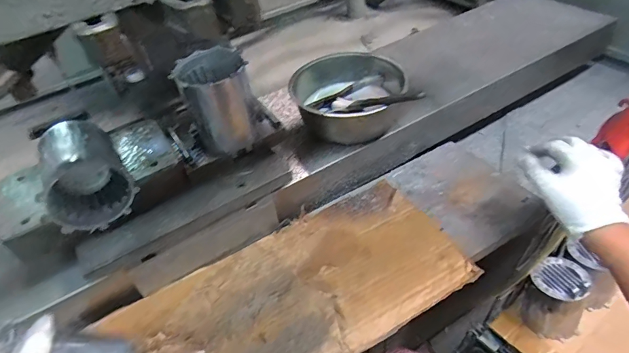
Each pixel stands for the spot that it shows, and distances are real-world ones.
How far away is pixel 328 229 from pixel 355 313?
14.2 centimetres

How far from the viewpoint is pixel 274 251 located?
0.570m

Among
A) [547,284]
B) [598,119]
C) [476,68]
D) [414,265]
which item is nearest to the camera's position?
[414,265]

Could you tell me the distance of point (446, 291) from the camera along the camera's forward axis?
0.492m

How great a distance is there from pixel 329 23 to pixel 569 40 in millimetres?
613

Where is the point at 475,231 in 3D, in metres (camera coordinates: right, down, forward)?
(0.226, 0.077, 0.563)

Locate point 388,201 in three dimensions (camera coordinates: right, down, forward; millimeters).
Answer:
(112, 37, 605)

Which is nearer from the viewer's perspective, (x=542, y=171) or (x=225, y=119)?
(x=542, y=171)

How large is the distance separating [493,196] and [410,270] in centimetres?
18.3

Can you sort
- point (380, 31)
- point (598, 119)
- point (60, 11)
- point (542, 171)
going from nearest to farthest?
point (60, 11) < point (542, 171) < point (598, 119) < point (380, 31)

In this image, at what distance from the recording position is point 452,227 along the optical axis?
566 millimetres

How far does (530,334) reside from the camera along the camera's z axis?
702 millimetres

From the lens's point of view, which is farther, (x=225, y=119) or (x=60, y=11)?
(x=225, y=119)

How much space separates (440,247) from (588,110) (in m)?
0.561

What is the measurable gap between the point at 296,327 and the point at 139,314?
214mm

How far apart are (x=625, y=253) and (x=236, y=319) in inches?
17.26

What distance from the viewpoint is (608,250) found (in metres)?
0.418

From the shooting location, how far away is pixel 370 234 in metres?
0.574

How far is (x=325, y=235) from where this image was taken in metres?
0.585

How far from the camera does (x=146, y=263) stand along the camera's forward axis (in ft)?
1.679

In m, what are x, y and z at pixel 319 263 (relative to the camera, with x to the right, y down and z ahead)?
(0.007, 0.119, 0.545)

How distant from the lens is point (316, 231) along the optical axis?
0.593 meters

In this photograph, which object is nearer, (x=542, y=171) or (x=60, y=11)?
(x=60, y=11)
